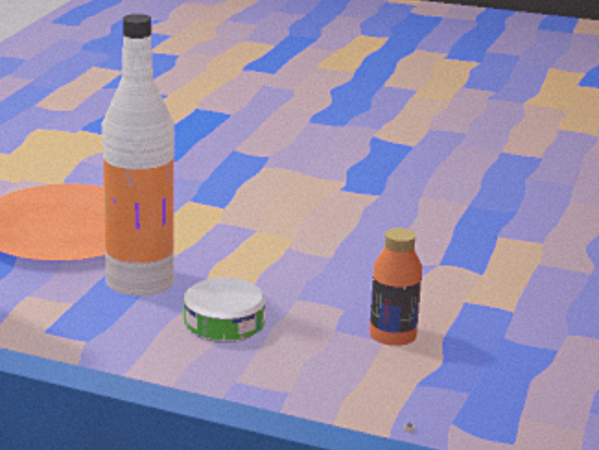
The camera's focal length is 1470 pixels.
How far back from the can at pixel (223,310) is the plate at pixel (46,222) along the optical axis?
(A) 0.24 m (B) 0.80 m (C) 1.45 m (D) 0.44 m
A

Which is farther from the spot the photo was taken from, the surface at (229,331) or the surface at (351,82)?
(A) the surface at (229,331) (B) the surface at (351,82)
B

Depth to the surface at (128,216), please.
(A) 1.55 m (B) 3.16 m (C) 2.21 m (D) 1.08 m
A

